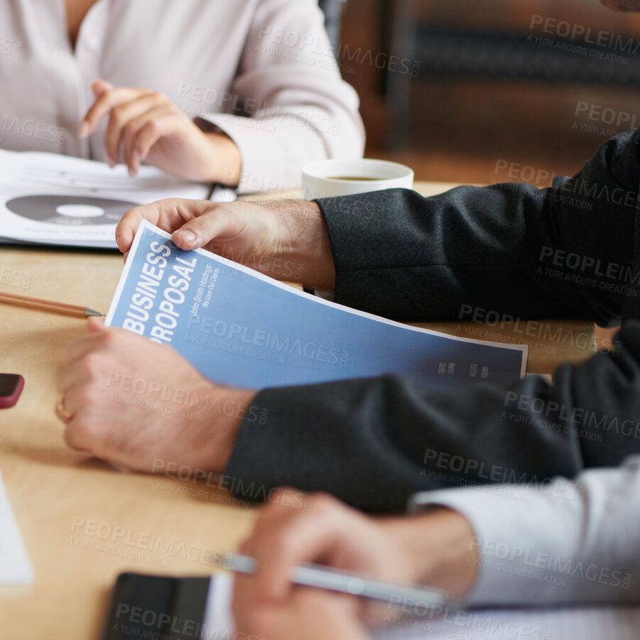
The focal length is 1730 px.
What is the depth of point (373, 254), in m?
1.326
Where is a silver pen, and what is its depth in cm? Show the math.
Pixel: (349, 584)
Edges: (216, 557), (457, 604)
Apparent size = √((457 - 216)² + (604 - 557)²) = 246 px
Actual size ≈ 11.3 cm
Depth = focal length · actual size / apparent size = 1730 · 11.3 / 246 = 79.5 cm
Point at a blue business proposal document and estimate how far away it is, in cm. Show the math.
Pixel: (283, 327)
Edges: (117, 290), (523, 376)
Apparent size = √((523 - 117)² + (376 - 290)²) = 415 px
Actual size ≈ 27.7 cm
Depth = focal length · actual size / apparent size = 1730 · 27.7 / 415 = 115.5 cm
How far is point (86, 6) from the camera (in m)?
1.895
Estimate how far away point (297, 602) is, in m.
0.801
